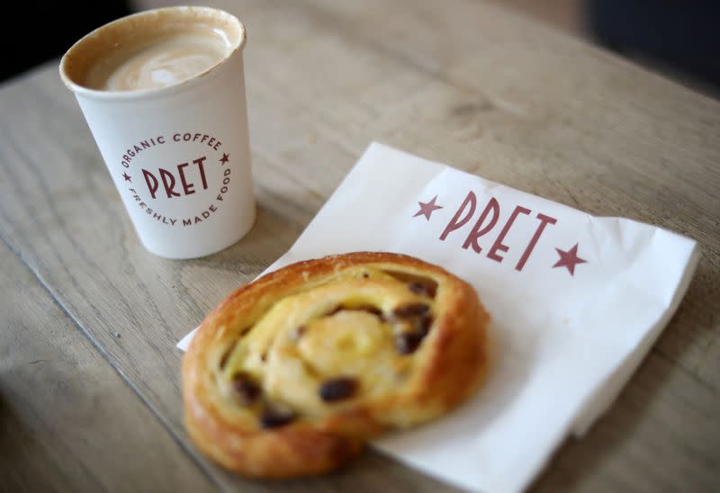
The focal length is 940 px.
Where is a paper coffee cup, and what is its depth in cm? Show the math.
Pixel: (173, 137)
Endpoints: (137, 14), (209, 254)
Span in pixels = sqrt((209 - 137)^2 + (254 - 14)^2) = 251 px
Physical span: about 10.6 cm
Depth = focal length * physical span / span in pixels = 940 * 10.6 / 251 = 39.7 cm
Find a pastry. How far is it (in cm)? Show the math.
Pixel: (328, 361)
Endpoints: (185, 412), (480, 307)
Span in pixels = sqrt((480 - 185)^2 + (412 - 307)^2) = 313 px
Physical span: about 11.5 cm
Depth = focal length * physical span / span in pixels = 940 * 11.5 / 313 = 34.5 cm
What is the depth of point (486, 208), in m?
0.404
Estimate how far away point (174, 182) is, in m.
0.399
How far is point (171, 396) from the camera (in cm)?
37.1
